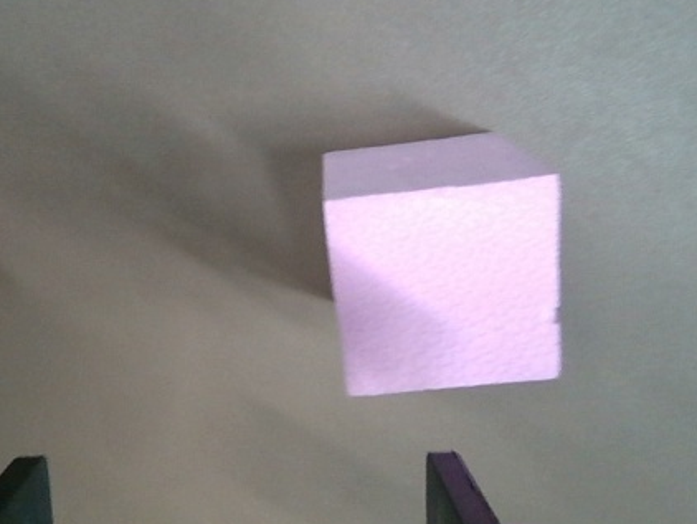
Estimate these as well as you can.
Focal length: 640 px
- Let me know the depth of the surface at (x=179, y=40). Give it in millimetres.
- 206 millimeters or so.
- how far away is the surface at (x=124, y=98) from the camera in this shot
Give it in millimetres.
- The surface at (x=124, y=98) sits about 212 millimeters away.
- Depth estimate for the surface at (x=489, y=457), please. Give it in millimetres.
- I'd say 269 millimeters.
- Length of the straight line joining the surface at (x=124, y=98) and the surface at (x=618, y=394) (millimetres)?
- Roughly 215 millimeters.
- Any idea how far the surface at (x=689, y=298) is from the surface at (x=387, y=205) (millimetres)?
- Somewhere around 141 millimeters.
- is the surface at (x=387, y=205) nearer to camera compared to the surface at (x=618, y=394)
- yes
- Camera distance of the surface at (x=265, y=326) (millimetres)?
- The depth is 246 millimeters.
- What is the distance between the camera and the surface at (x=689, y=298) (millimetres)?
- Depth: 244 millimeters.
